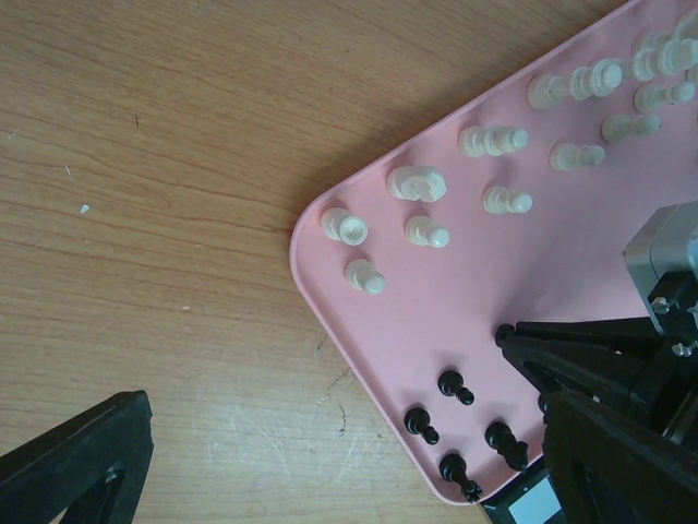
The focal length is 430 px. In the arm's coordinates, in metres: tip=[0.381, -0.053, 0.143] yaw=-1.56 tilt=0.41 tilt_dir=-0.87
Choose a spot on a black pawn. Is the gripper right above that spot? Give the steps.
Black pawn: pixel (418, 419)
Going straight down, the gripper lands at: (267, 289)
Error right in the picture ~ 0.083 m
Error up in the picture ~ -0.083 m
Picture right, in the arm's axes = (cos(yaw), sin(yaw)) = (cos(-1.56), sin(-1.56)) = (0.011, -1.000)
Picture up, in the arm's axes = (-sin(yaw), cos(yaw)) = (1.000, 0.011)
Move = error right * picture right + error up * picture up = 0.083 * (0.011, -1.000) + (-0.083) * (1.000, 0.011) = (-0.082, -0.084) m
Goal = tip + move = (0.381, -0.053) + (-0.082, -0.084) = (0.299, -0.137) m
Distance to move = sqrt((-0.082)**2 + (-0.084)**2) = 0.117 m
Lined up (within 0.02 m)? 0.117 >= 0.02, so no
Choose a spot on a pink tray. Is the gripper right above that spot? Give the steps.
Pink tray: pixel (543, 264)
Going straight down, the gripper lands at: (267, 289)
Error right in the picture ~ 0.167 m
Error up in the picture ~ 0.004 m
Picture right, in the arm's axes = (cos(yaw), sin(yaw)) = (cos(-1.56), sin(-1.56)) = (0.011, -1.000)
Picture up, in the arm's axes = (-sin(yaw), cos(yaw)) = (1.000, 0.011)
Move = error right * picture right + error up * picture up = 0.167 * (0.011, -1.000) + 0.004 * (1.000, 0.011) = (0.006, -0.167) m
Goal = tip + move = (0.381, -0.053) + (0.006, -0.167) = (0.387, -0.220) m
Distance to move = sqrt(0.006**2 + (-0.167)**2) = 0.167 m
Lined up (within 0.02 m)? 0.167 >= 0.02, so no
